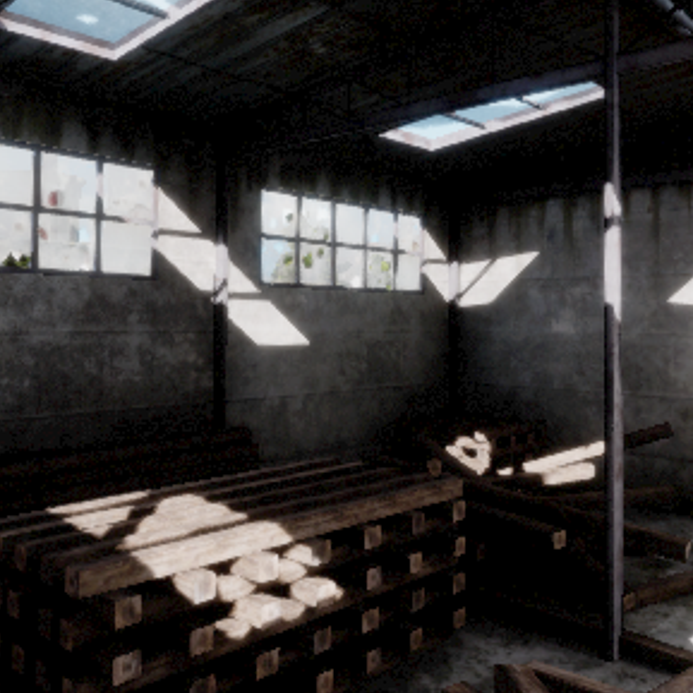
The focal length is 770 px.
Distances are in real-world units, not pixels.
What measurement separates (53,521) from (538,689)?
16.7ft

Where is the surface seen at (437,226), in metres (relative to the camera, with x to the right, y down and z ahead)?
(2.43, -3.22, 20.10)

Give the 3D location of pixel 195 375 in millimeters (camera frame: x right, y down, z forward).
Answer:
(-2852, 502, 14661)

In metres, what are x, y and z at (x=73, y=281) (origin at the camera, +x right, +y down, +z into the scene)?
(-4.54, -1.11, 12.79)

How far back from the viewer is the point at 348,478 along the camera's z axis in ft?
33.7

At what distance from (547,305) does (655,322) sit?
8.78 ft

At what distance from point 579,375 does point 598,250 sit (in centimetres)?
298

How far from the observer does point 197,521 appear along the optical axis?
26.4ft

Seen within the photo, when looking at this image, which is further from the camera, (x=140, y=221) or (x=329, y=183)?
(x=329, y=183)

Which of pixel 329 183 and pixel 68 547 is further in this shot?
pixel 329 183

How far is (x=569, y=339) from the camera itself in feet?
60.3

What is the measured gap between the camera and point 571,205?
18225 mm

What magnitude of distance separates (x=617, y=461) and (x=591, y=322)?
29.5 feet

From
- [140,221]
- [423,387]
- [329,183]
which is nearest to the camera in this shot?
[140,221]

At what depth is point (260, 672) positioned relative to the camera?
7.57 metres

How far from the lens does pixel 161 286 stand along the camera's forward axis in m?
14.0

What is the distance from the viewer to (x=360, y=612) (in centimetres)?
868

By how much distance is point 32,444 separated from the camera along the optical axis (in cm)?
1243

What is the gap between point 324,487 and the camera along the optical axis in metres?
9.87

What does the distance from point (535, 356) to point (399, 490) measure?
10.4m

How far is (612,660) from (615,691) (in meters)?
4.64

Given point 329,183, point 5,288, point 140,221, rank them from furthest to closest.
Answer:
point 329,183, point 140,221, point 5,288

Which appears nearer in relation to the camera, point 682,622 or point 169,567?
point 169,567
